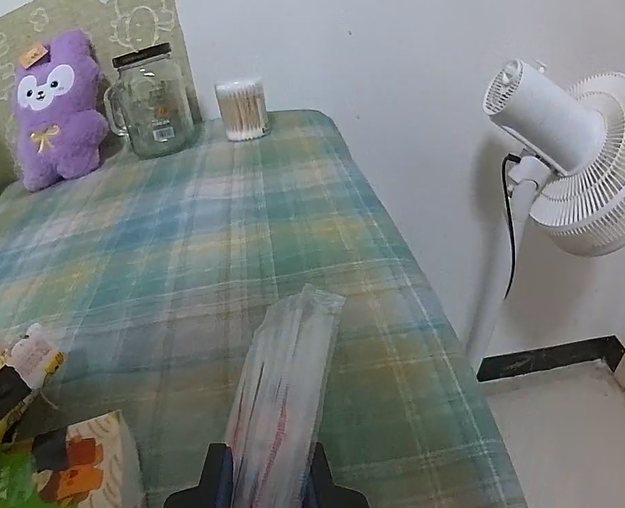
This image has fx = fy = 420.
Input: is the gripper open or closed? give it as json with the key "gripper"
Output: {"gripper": "open"}
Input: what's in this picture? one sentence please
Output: a gripper reaches toward a clear plastic packet on a table with a plaid cloth, with a purple plush toy, a glass jar mug and a tub of cotton swabs at the back and a white fan off to the right.
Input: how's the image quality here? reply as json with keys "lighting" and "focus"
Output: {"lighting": "a bit dim but even", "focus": "slightly soft"}
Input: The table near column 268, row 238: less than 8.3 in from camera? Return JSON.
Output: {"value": false}
